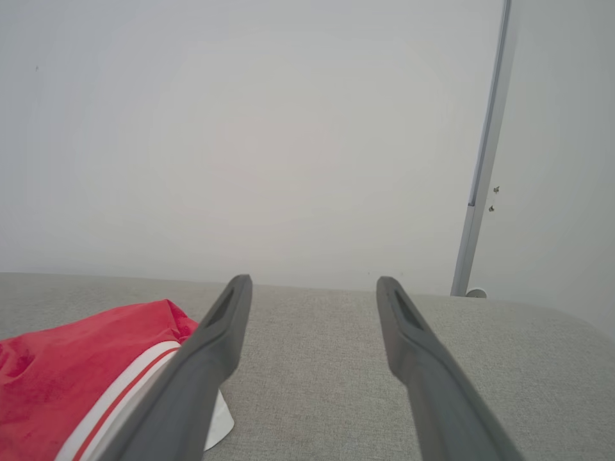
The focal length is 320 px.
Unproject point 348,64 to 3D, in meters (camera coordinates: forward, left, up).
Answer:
(0.511, -0.066, 0.268)

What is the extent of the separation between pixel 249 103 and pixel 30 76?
0.382 metres

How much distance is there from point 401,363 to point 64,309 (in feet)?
1.599

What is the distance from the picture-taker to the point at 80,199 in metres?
0.607

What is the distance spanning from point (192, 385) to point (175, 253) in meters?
0.612

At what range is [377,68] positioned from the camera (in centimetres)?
51.1

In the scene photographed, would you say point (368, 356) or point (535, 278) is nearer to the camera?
point (368, 356)

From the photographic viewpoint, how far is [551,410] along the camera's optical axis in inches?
10.65

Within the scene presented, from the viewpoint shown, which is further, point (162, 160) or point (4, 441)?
point (162, 160)

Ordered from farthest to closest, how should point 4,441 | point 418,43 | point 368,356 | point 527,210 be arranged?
point 527,210, point 418,43, point 368,356, point 4,441

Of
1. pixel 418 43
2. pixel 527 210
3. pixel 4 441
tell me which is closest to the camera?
pixel 4 441

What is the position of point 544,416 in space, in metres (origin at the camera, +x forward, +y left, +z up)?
(0.265, -0.203, -0.160)

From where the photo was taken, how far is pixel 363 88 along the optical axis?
52.1 centimetres

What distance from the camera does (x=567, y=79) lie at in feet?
1.731

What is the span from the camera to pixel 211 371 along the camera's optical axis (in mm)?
80

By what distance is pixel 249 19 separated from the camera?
49.5cm

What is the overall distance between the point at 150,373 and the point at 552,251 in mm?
738

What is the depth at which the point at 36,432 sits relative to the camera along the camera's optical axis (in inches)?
7.50

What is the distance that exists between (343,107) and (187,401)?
1.741 feet

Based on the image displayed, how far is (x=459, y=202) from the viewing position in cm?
57.6

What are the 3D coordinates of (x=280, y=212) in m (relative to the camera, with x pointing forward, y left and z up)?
(0.600, 0.051, 0.034)

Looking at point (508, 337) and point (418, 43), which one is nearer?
point (508, 337)

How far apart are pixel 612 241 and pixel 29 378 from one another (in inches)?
35.35
